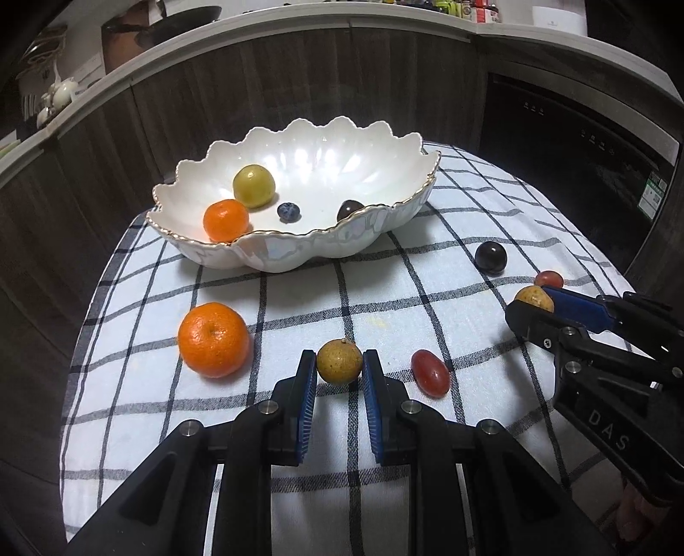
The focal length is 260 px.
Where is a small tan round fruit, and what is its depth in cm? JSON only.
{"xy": [339, 362], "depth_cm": 10.7}
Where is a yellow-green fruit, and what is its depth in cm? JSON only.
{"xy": [253, 186], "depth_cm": 24.6}
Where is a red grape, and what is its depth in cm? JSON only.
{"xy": [430, 373], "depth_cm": 13.2}
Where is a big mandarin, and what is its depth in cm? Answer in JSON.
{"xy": [213, 340], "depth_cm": 13.5}
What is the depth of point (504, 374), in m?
0.136
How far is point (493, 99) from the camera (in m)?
0.498
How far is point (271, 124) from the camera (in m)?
0.577
